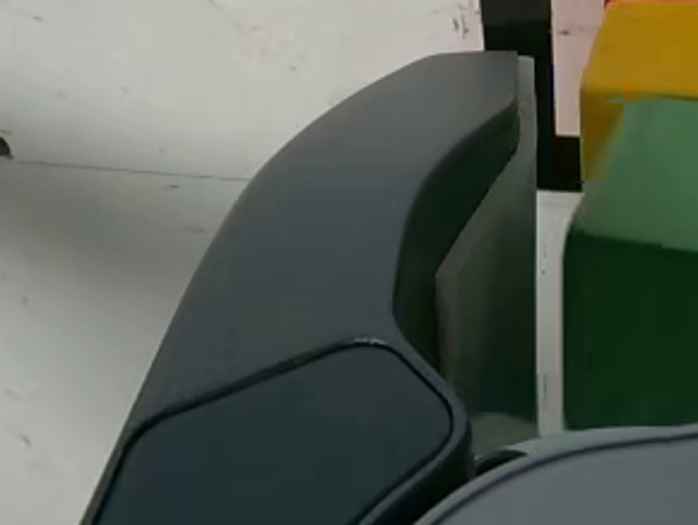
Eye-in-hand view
depth at the spot at pixel (590,87) ... 6.1 inches
nearer the camera, the spot at pixel (545,90) or the spot at pixel (109,350) ... The spot at pixel (545,90)
distance camera to the spot at pixel (607,13) ... 6.8 inches
the spot at pixel (542,148) distance from lens ... 9.8 inches
the spot at pixel (80,268) distance to camera ... 13.4 inches
the spot at pixel (140,119) ↔ the spot at pixel (590,87) distance ... 6.7 inches
